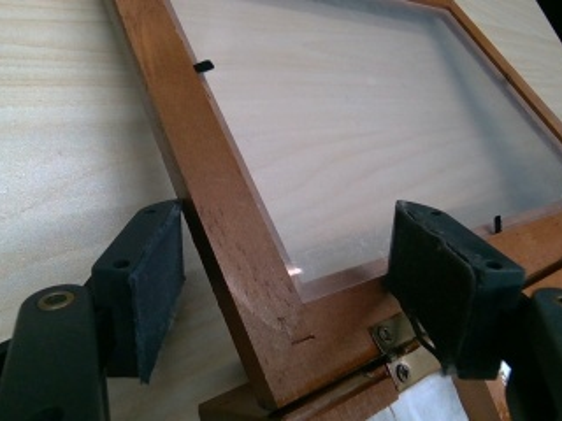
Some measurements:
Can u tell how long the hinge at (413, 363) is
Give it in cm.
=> 1.6 cm.
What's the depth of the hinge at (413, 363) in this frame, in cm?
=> 9.4 cm.
